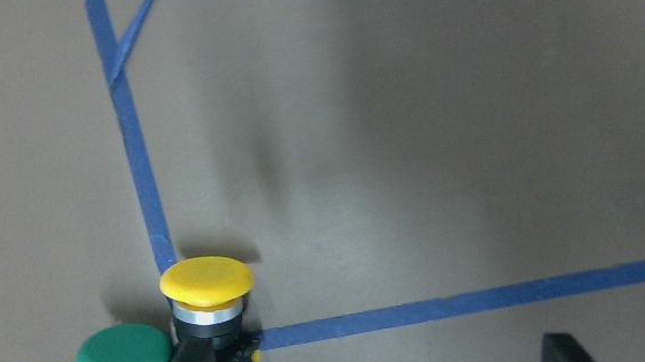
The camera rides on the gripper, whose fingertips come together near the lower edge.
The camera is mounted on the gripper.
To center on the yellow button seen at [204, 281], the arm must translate left.
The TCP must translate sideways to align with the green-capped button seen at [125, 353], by 10.4 cm left.
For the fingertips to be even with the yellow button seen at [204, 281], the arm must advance 7.0 cm.
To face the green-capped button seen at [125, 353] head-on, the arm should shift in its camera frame down.
